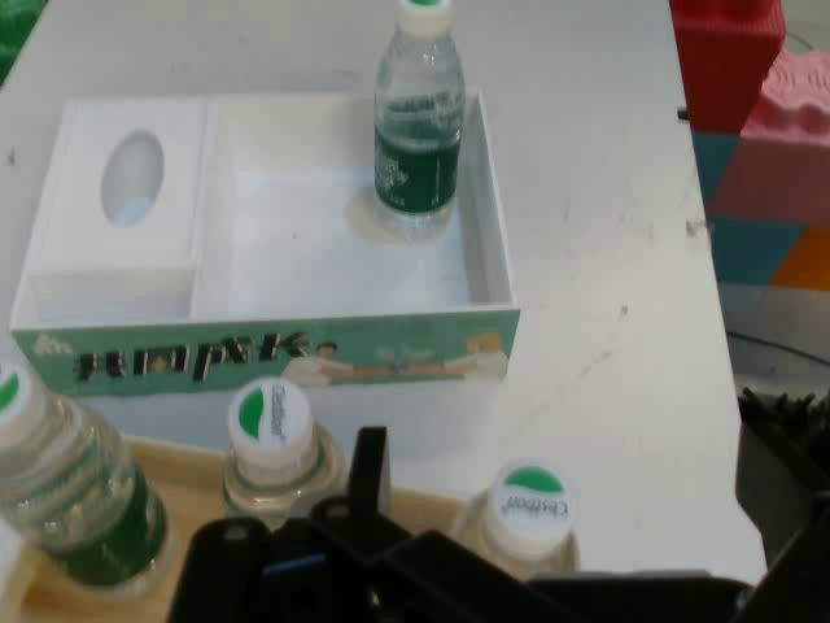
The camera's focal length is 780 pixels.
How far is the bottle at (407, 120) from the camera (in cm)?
51.1
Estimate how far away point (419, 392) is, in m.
0.528
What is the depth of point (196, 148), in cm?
54.1
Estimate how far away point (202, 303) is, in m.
0.483
